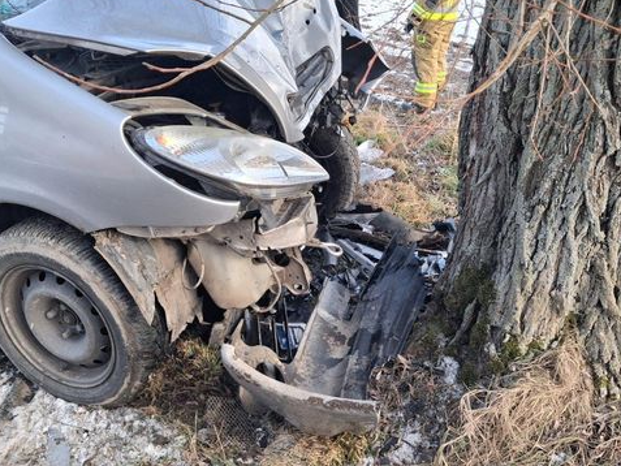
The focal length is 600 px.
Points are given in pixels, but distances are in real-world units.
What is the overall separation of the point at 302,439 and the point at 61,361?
1112 mm

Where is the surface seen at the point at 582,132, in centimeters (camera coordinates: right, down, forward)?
(83, -31, 183)

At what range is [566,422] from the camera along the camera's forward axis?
2027 millimetres

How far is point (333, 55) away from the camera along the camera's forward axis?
3.17m

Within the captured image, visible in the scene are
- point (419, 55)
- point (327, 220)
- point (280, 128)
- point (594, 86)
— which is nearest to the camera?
point (594, 86)

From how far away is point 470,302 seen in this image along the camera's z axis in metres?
2.30

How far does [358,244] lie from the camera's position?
11.2ft

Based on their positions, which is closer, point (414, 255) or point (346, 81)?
point (414, 255)

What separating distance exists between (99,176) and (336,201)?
1.98 meters

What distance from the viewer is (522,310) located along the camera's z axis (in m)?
2.12

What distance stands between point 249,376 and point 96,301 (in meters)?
0.64

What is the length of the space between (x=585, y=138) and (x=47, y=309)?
7.01 ft

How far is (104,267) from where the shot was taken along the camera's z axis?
2210mm

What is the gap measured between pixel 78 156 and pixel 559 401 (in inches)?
71.9

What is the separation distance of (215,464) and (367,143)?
11.2 feet

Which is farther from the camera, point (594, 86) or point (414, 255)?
point (414, 255)

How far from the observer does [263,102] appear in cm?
253

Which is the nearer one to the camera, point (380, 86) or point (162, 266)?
point (162, 266)

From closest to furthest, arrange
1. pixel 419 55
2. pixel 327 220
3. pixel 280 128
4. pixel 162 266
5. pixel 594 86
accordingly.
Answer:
pixel 594 86 < pixel 162 266 < pixel 280 128 < pixel 327 220 < pixel 419 55

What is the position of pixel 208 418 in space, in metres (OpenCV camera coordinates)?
(-0.41, 0.75, 2.41)

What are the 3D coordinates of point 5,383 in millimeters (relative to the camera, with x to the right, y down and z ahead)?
(-1344, 665, 2670)

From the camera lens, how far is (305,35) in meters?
3.04

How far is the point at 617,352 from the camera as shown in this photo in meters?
2.06
